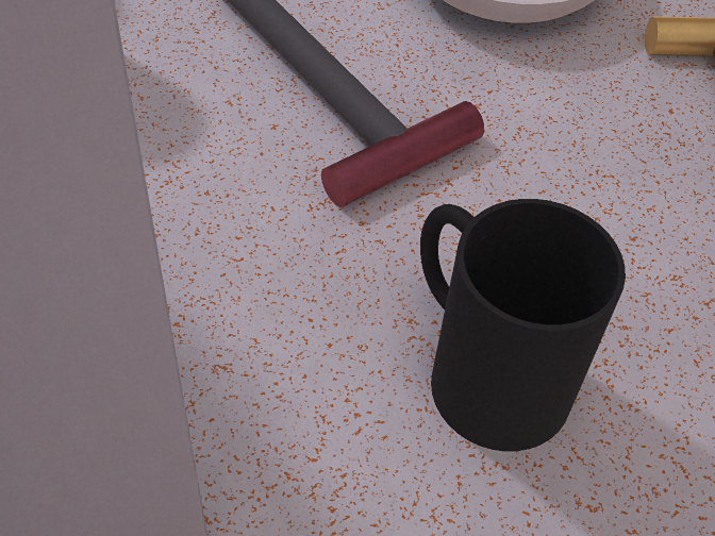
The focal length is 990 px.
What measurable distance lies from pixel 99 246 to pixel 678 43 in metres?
0.55

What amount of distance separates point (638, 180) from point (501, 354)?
24.4cm

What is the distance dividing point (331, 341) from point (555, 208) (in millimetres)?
152

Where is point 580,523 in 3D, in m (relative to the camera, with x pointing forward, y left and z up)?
(0.494, -0.111, -0.127)

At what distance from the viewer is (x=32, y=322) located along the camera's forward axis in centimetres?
26.9

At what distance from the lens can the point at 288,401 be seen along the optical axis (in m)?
0.53

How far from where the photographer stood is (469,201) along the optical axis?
24.54 inches

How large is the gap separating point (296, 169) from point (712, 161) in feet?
0.90

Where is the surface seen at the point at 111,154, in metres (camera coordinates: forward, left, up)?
(0.243, 0.060, 0.028)

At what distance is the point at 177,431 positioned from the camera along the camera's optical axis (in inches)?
14.03

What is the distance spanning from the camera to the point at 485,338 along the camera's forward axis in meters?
0.45

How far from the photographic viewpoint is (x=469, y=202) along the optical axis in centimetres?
62.3

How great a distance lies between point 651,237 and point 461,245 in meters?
0.21

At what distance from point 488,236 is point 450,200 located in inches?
5.53

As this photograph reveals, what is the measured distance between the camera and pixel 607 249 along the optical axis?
1.524 ft

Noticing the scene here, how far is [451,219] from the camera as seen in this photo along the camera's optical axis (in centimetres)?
49.0

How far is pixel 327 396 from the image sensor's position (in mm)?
531

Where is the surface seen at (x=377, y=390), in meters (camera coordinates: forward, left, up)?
(0.535, -0.011, -0.066)
